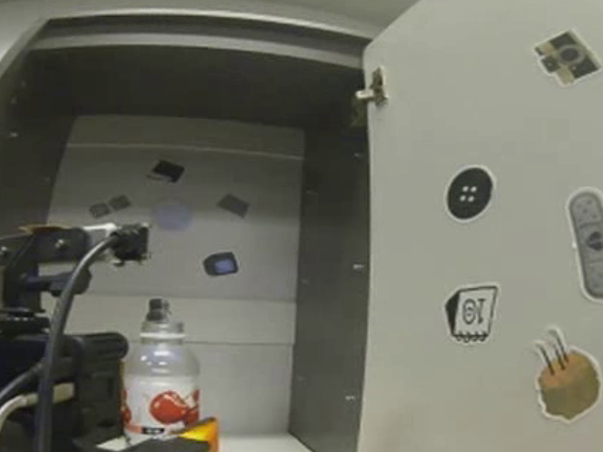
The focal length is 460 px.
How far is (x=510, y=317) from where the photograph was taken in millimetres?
214

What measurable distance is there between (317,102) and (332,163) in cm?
12.4

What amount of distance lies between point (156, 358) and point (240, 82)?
0.418 m

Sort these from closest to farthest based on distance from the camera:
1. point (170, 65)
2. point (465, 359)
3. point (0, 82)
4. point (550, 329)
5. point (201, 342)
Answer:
point (550, 329)
point (465, 359)
point (0, 82)
point (170, 65)
point (201, 342)

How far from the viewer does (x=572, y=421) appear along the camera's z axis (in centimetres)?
15.6

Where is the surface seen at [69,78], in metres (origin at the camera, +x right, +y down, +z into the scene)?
(-0.295, -0.246, 0.521)

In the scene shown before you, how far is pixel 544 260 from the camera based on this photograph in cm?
20.0

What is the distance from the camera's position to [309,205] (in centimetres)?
66.6

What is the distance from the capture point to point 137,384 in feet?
1.126

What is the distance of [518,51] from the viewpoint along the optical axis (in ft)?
0.760

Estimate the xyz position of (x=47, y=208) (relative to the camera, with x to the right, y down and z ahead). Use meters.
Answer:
(-0.369, -0.051, 0.593)

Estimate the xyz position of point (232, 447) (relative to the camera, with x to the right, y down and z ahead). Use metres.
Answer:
(-0.093, 0.331, 0.526)

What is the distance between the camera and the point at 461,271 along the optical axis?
10.44 inches

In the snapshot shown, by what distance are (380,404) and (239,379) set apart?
35.7 cm

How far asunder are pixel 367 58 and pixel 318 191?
23.6cm

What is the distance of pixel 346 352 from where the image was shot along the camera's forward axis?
45.3 cm

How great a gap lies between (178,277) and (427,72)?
478 mm

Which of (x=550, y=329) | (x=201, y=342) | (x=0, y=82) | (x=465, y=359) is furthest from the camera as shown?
(x=201, y=342)

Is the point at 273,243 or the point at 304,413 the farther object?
the point at 273,243

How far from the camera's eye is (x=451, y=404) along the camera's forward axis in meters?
0.243

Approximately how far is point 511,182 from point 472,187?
0.119 feet

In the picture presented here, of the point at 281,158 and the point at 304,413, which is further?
the point at 281,158

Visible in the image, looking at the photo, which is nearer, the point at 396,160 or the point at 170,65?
the point at 396,160
